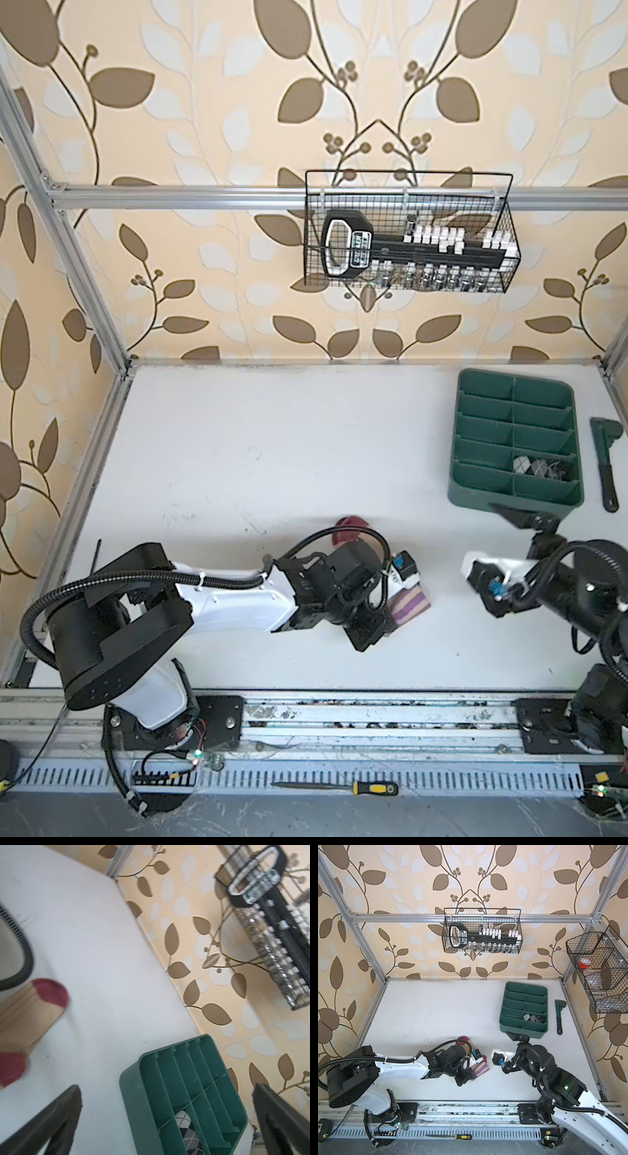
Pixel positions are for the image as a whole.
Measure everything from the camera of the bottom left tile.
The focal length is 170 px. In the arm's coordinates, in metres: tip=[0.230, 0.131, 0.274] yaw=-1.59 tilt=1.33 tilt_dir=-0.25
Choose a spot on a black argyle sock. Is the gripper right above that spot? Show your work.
Black argyle sock: at (190, 1129)
Going straight down, the gripper lands at: (32, 1145)
Offset right in the picture: about 0.248 m
Offset up in the picture: about 0.032 m
Picture right, in the arm's axes = (cos(yaw), sin(yaw)) = (cos(-1.59), sin(-1.59)) = (-0.019, -1.000)
Picture up, in the arm's axes = (-sin(yaw), cos(yaw)) = (1.000, -0.019)
Move = offset right * picture right + offset up * picture up = 0.248 * (-0.019, -1.000) + 0.032 * (1.000, -0.019) = (0.027, -0.249) m
Target = tip + move = (0.230, 0.131) + (0.027, -0.249) = (0.257, -0.118) m
Distance to move = sqrt(0.027^2 + (-0.249)^2) = 0.250 m
Lined up (within 0.02 m)? 0.250 >= 0.02, so no
